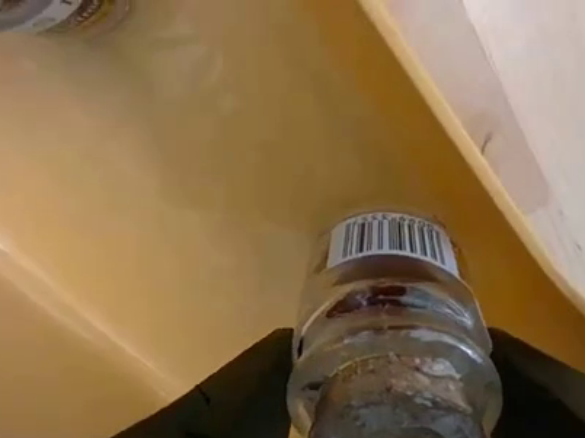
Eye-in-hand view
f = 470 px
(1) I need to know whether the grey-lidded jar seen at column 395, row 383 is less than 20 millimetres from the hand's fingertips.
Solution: No
